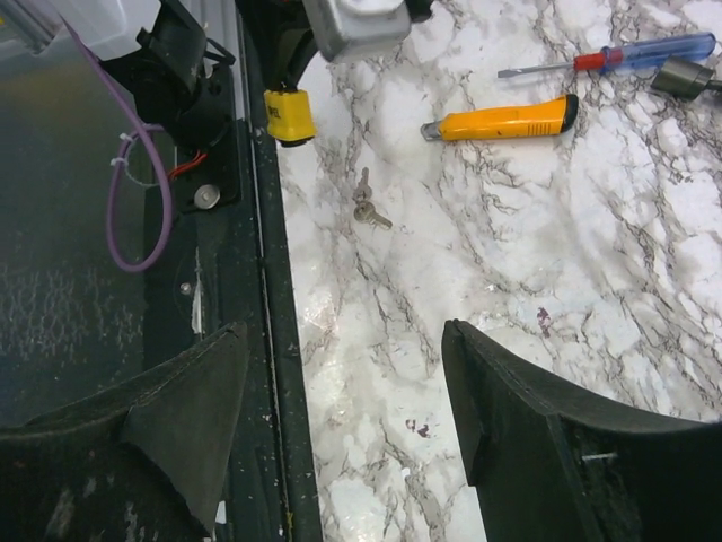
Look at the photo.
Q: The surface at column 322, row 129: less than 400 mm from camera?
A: No
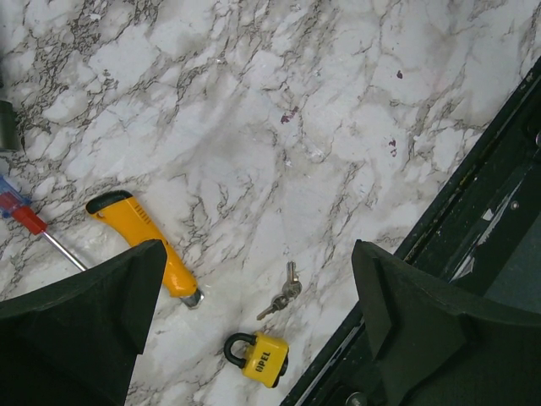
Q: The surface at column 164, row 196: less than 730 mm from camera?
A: Yes
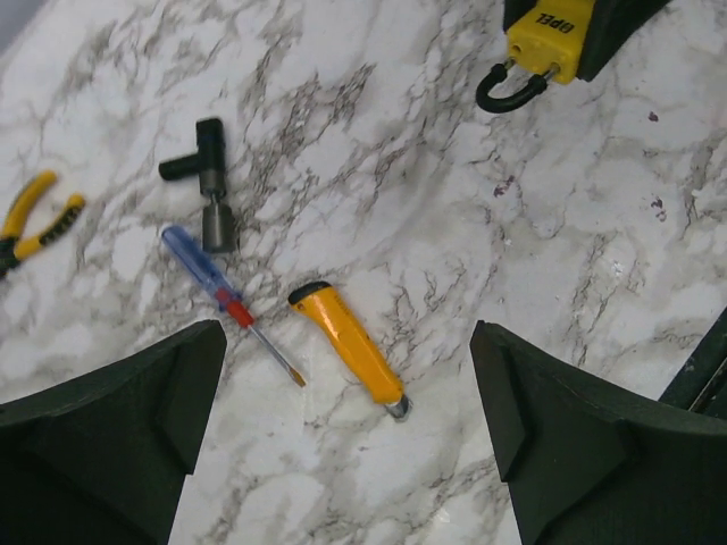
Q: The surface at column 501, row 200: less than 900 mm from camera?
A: Yes
